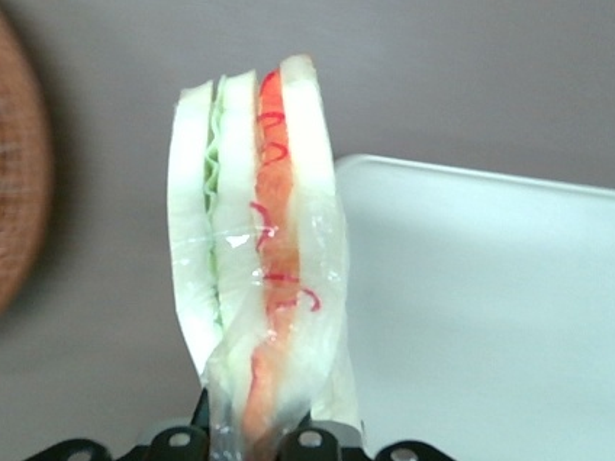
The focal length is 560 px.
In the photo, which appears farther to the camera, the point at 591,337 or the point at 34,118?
the point at 591,337

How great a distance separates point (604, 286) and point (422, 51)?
203mm

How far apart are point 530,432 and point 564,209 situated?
6.47 inches

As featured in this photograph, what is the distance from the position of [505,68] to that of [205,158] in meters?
0.28

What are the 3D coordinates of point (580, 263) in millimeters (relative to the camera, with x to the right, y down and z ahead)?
(187, 22, 386)

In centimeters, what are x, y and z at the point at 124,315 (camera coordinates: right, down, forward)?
(-13.3, 6.1, 40.9)

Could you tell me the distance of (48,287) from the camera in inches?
16.04

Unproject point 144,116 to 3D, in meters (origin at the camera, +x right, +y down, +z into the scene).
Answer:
(-0.112, -0.078, 0.382)

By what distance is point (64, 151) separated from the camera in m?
0.39

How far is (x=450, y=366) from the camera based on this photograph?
404 millimetres

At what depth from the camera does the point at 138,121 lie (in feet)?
1.25

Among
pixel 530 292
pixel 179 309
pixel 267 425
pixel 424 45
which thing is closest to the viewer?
pixel 267 425

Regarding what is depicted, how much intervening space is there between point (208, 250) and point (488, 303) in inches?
11.40

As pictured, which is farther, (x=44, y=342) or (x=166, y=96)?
(x=44, y=342)

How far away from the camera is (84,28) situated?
14.64 inches

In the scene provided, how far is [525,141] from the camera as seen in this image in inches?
14.73

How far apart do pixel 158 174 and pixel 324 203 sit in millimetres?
261

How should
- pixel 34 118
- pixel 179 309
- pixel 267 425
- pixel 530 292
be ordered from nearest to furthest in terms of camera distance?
1. pixel 267 425
2. pixel 179 309
3. pixel 34 118
4. pixel 530 292

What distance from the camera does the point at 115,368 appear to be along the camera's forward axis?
418 mm

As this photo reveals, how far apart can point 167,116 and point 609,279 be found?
323 mm

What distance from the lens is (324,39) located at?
36.8 centimetres

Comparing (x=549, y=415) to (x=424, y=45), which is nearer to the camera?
(x=424, y=45)

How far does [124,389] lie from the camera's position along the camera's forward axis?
0.42 m
